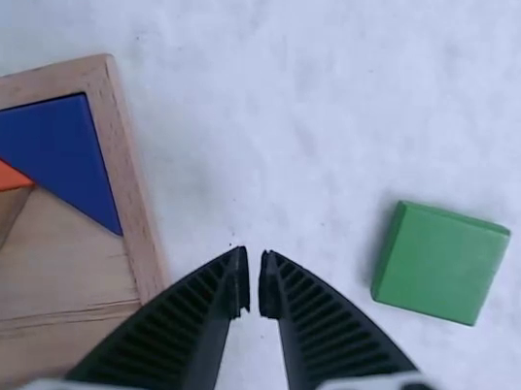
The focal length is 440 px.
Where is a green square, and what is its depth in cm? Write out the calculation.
Pixel: (441, 265)
Opposite edges: (424, 314), (453, 212)
Apparent size = √((453 − 424)² + (314 − 212)²) = 106 px
Actual size ≈ 3.6 cm
Distance = focal length × actual size ÷ apparent size = 440 × 3.6 ÷ 106 = 14.9 cm
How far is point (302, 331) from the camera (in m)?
0.10
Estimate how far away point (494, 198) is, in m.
0.15
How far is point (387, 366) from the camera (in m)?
0.08
